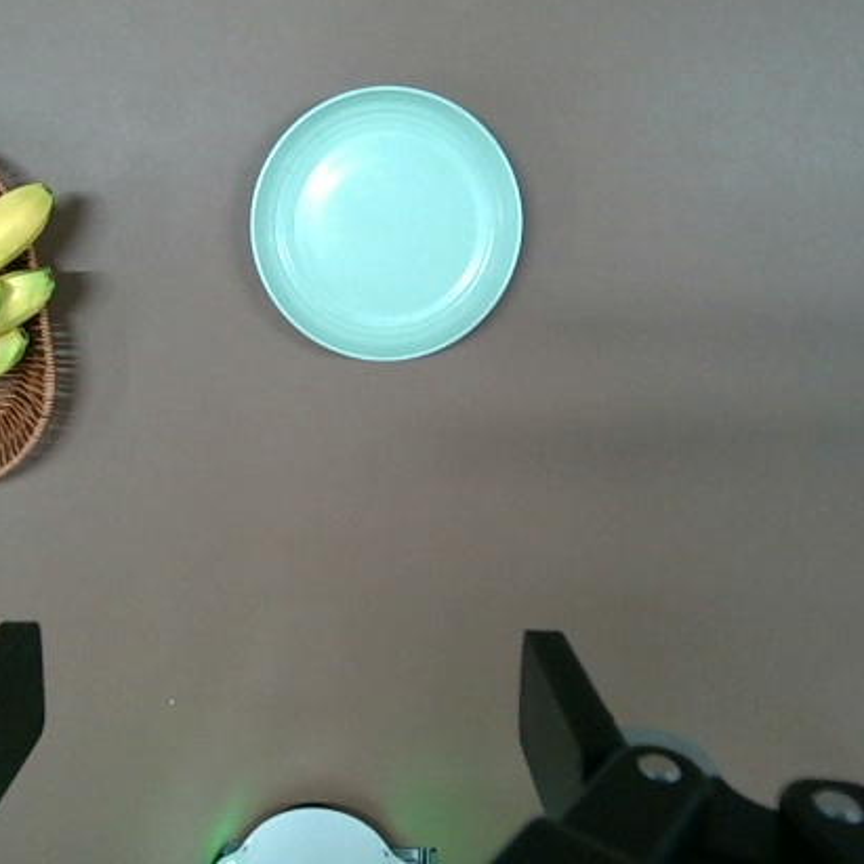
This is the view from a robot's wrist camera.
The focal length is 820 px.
How wide is the mint-green plate from the gripper's point of view? Write numbers in words.
eight inches
Tell me the distance from the viewpoint to the mint-green plate. Write numbers in words.
twenty-four inches
